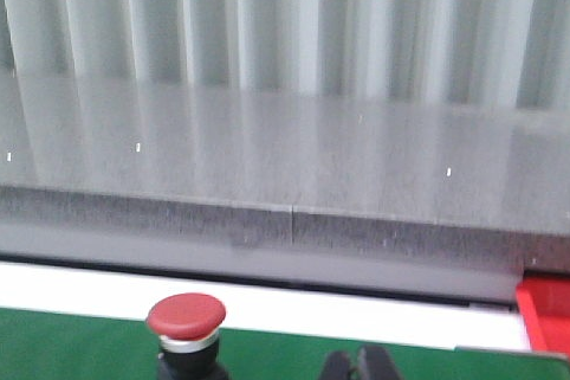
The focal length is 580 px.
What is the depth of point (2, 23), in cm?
104.0
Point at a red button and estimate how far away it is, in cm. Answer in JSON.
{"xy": [182, 316], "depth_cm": 27.7}
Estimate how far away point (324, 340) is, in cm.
39.5
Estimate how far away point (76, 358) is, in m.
0.37
